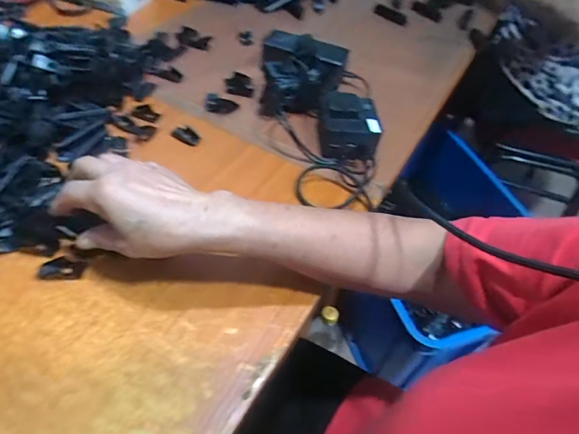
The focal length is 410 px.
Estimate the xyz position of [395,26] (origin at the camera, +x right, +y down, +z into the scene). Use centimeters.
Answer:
(21.5, -39.0, 83.8)

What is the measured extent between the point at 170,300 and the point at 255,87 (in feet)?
1.207

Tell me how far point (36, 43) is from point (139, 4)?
0.903 feet

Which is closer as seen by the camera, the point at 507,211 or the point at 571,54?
the point at 571,54

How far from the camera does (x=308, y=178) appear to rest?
0.501 metres

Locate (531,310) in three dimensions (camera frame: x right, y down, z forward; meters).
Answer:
(0.160, 0.062, 0.272)

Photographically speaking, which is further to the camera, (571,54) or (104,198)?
(571,54)

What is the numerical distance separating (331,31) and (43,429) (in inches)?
32.47

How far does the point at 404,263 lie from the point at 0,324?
0.354m

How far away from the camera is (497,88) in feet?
3.218

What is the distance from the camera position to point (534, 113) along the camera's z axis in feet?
3.266

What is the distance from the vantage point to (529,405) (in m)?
0.225

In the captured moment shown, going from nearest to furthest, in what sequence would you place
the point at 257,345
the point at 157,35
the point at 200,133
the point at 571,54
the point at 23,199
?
the point at 257,345, the point at 23,199, the point at 200,133, the point at 157,35, the point at 571,54

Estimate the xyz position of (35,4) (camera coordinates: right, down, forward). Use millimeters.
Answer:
(-458, -382, 731)

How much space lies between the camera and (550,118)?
99.5 cm

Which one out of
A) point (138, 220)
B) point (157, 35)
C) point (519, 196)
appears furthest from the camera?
point (519, 196)

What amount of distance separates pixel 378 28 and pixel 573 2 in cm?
39.6

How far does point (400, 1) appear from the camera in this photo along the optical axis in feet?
2.949

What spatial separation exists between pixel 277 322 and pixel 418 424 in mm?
144

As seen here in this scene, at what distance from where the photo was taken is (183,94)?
58.8cm

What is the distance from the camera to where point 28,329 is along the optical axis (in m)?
0.353

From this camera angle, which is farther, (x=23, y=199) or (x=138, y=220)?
(x=23, y=199)

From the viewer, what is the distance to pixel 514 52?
3.203ft
